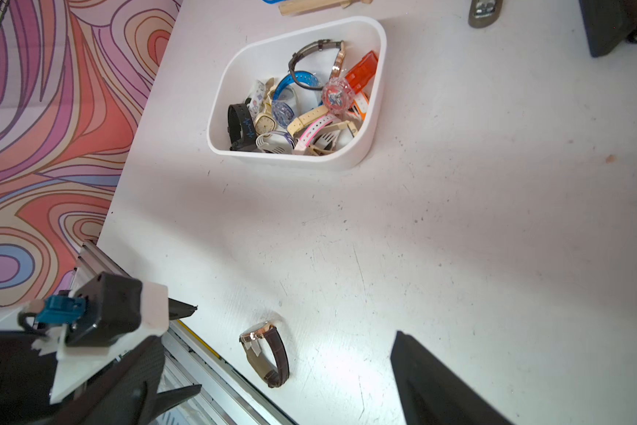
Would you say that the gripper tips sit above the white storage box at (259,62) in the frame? No.
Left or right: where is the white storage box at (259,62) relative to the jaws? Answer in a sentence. Compared with the jaws, the white storage box at (259,62) is off to the left.
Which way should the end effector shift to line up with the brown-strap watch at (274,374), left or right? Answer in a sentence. Relative to the end effector, the brown-strap watch at (274,374) falls on the left.
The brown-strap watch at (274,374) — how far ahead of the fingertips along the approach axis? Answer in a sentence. The fingertips would draw even with the brown-strap watch at (274,374) after a forward move of 116 mm.
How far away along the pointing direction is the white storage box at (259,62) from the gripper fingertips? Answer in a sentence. Along where the gripper points, the separation between its tips and the white storage box at (259,62) is 384 mm.
